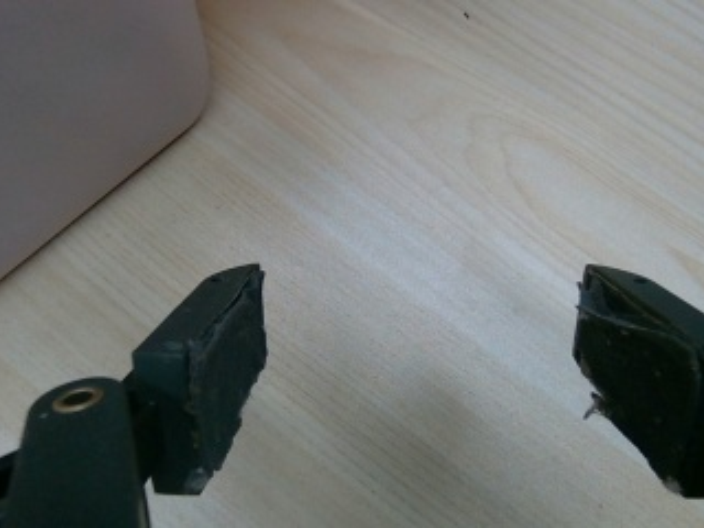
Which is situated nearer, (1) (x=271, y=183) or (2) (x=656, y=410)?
(2) (x=656, y=410)

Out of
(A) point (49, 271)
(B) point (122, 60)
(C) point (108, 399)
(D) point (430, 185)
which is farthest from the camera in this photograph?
(D) point (430, 185)

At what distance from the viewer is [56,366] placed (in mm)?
129

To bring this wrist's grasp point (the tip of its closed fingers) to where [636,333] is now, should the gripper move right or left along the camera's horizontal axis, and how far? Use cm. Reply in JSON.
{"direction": "right", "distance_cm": 3.1}

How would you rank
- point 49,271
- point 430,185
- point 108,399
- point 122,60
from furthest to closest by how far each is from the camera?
point 430,185 → point 49,271 → point 122,60 → point 108,399

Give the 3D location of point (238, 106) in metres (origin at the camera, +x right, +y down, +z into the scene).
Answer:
(-0.038, -0.053, 0.162)

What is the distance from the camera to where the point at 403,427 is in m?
0.130

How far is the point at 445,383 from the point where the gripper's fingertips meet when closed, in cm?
3.8

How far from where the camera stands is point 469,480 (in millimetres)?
126

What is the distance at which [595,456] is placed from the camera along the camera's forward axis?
0.429ft

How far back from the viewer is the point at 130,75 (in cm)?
12.2

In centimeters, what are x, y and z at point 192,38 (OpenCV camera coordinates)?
(-4.4, -6.2, 13.4)

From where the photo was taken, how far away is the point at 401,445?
0.128m

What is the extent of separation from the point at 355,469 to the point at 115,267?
0.287 ft

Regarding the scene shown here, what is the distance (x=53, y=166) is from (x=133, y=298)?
0.039 metres

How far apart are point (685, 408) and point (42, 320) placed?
5.78 inches

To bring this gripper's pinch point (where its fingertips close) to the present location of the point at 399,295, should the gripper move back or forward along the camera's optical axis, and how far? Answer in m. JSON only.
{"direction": "forward", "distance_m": 0.031}

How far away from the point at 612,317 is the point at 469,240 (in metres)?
0.072

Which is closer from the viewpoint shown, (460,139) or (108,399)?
(108,399)

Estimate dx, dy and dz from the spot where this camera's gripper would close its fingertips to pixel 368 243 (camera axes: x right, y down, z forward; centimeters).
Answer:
(-1.0, -1.3, 3.7)

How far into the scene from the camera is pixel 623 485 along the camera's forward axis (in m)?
0.129

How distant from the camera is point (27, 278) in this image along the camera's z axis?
13.6cm

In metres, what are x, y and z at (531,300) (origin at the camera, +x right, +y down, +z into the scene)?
(0.056, 0.011, 0.146)

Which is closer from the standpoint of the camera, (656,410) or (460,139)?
(656,410)

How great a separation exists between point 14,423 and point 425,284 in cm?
11.4

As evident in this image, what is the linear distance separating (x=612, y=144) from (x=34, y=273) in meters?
0.193

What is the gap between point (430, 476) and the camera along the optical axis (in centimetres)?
12.6
